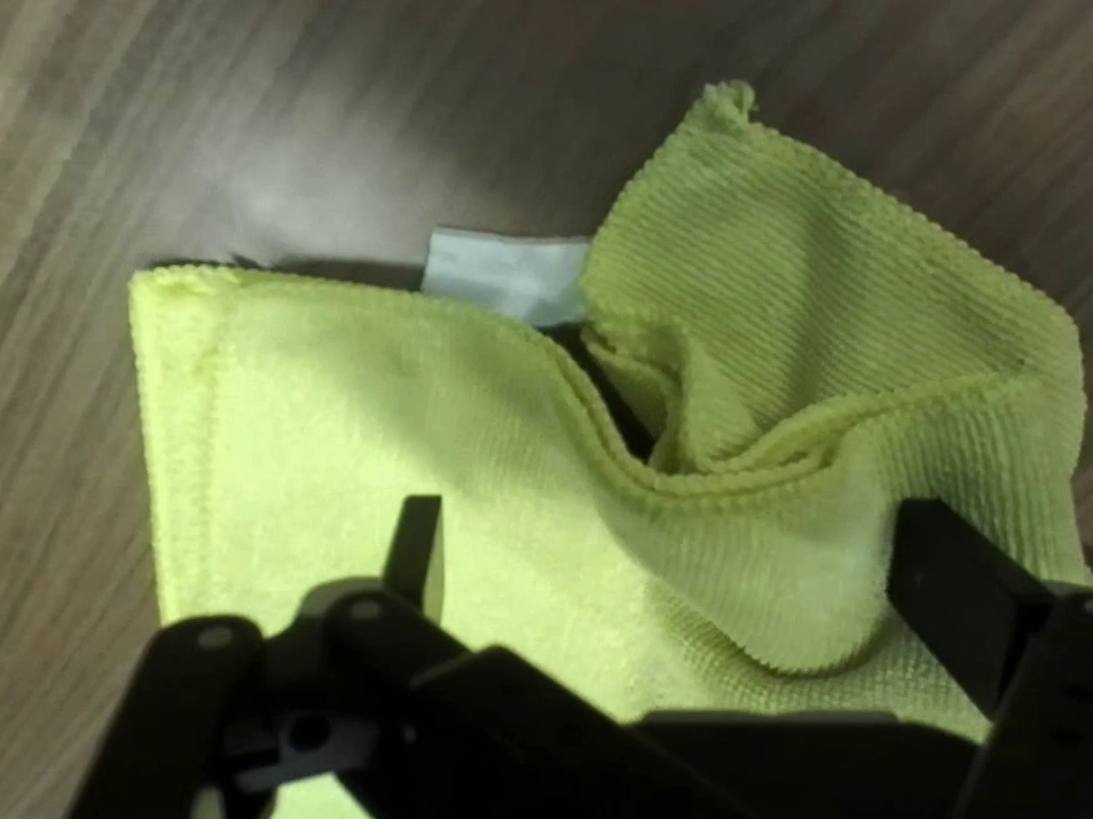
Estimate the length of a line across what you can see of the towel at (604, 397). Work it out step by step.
Actual size: about 18.3 cm
Edges: (139, 374), (1082, 421)
Apparent size = sqrt((1082 - 139)^2 + (421 - 374)^2) = 944 px
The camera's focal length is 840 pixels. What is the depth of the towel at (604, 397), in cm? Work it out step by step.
Distance from the camera = focal length * actual size / apparent size = 840 * 18.3 / 944 = 16.3 cm
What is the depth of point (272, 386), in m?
0.181
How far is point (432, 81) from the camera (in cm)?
16.4
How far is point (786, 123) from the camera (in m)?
0.164
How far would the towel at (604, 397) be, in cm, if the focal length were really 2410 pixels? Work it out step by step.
Distance from the camera = focal length * actual size / apparent size = 2410 * 18.3 / 944 = 46.7 cm
